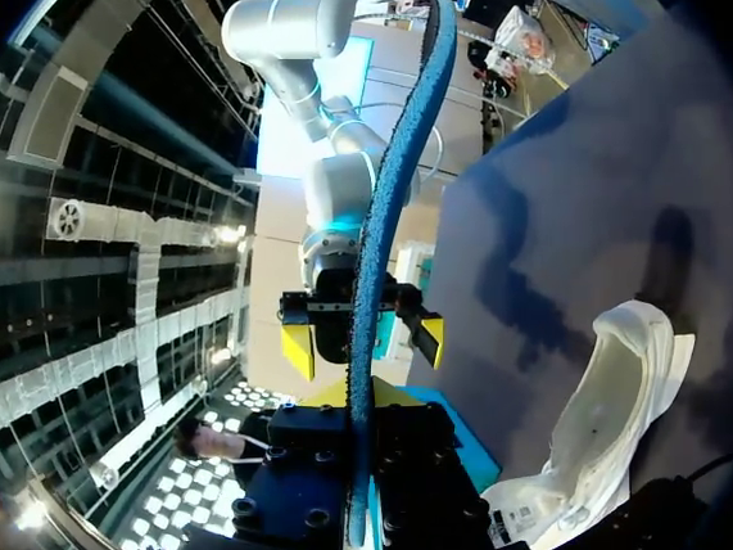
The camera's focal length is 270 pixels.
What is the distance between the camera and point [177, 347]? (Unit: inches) 209.2 in
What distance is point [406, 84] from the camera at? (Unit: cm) 200.9 cm
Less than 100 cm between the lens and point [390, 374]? no
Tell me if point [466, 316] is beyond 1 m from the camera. no
